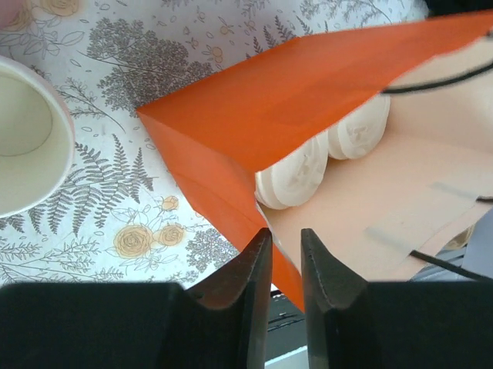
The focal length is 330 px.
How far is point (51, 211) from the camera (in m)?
0.318
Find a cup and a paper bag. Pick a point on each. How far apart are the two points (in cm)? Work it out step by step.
Cup: pixel (20, 142), depth ≈ 26.3 cm
Paper bag: pixel (392, 205), depth ≈ 27.0 cm
Difference in the image plane ≈ 30.5 cm
Depth difference = 27.0 - 26.3 = 0.7 cm
Straight-line distance = √(difference in the image plane² + depth difference²) = √(30.5² + 0.7²) = 30.5 cm
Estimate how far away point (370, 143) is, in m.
0.333
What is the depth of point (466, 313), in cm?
3.2
